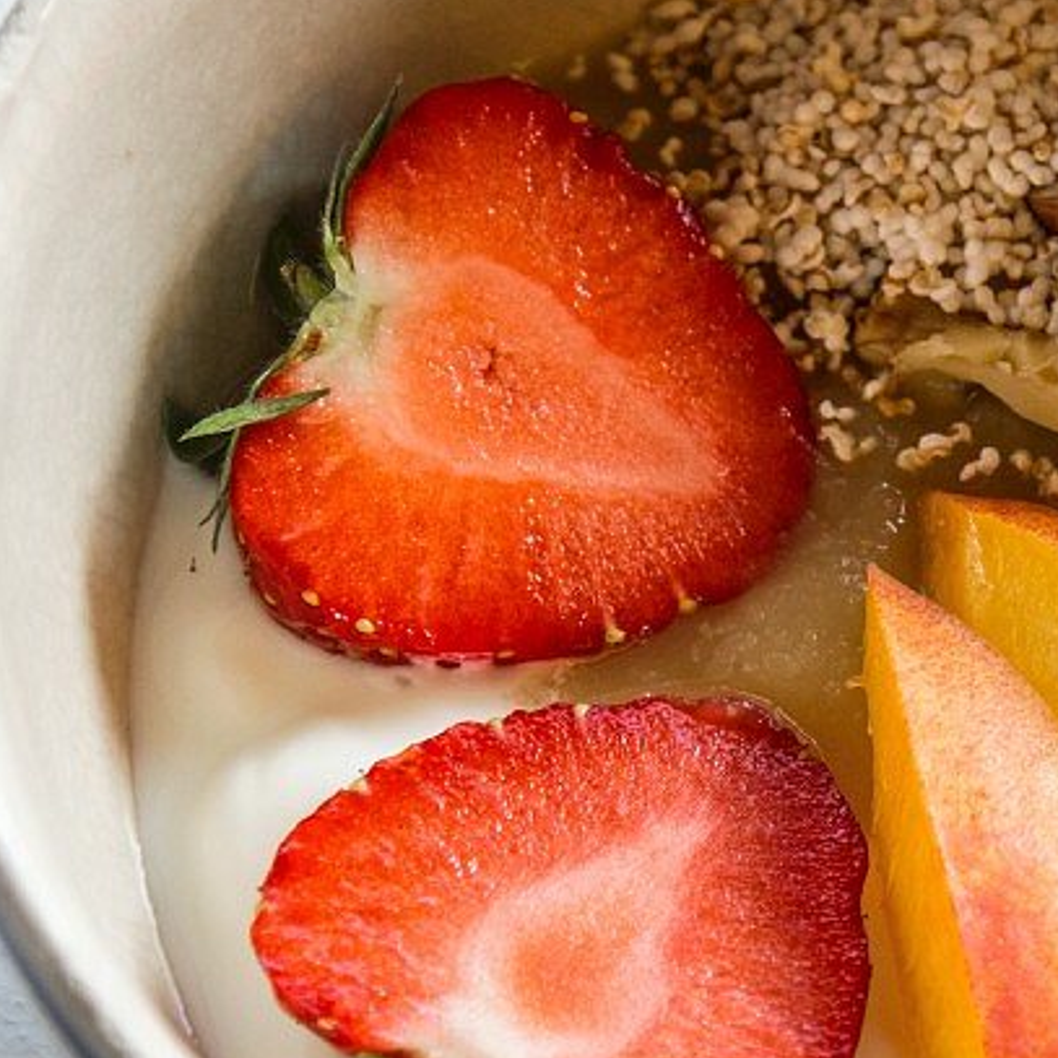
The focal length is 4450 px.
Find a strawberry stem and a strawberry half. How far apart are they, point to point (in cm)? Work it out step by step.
Strawberry stem: pixel (292, 310), depth ≈ 30.3 cm
Strawberry half: pixel (583, 963), depth ≈ 28.2 cm
Gap in the image plane ≈ 4.8 cm
Depth gap = 30.3 − 28.2 = 2.1 cm
Total distance = √(gap in the image plane² + depth gap²) = √(4.8² + 2.1²) = 5.2 cm
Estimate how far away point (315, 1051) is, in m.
0.28
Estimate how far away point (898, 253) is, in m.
0.31
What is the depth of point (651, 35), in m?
0.32
